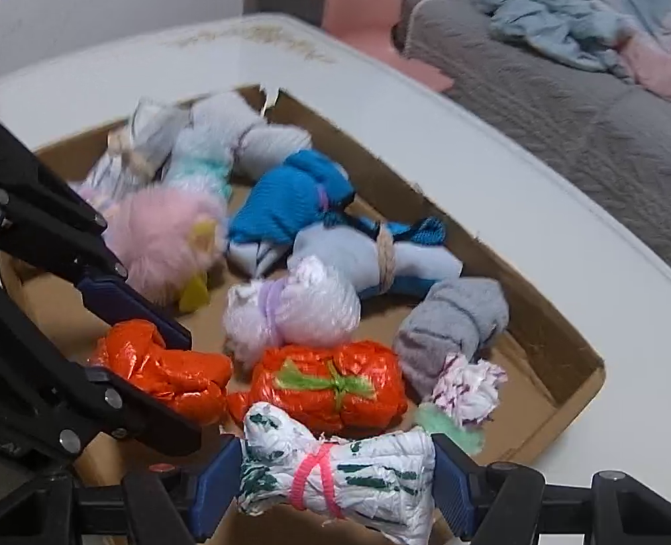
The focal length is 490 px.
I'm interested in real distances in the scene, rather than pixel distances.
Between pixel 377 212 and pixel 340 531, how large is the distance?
0.205 metres

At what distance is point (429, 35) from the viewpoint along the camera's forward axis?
3.968 feet

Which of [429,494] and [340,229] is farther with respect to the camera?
[340,229]

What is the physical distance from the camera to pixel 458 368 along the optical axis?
208 millimetres

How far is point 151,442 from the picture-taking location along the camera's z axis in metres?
0.157

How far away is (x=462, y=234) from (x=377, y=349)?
10.0 cm

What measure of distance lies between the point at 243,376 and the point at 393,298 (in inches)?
4.01

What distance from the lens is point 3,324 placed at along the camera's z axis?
11.1cm

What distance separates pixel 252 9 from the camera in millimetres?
1518

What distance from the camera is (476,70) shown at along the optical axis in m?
1.146

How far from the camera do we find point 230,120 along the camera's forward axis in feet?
1.048

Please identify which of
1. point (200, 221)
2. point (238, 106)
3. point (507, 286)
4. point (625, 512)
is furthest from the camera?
point (238, 106)

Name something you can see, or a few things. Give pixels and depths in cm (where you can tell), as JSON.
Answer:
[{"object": "grey sofa", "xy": [633, 100], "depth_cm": 95.4}, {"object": "pink tie", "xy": [324, 465]}]

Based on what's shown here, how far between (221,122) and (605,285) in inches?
11.88

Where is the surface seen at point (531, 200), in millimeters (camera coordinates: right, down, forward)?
(168, -66, 398)

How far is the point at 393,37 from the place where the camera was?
130.4cm

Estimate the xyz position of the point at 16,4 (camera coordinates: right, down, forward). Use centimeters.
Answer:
(-85.2, -76.5, 98.2)

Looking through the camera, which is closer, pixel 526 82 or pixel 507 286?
pixel 507 286
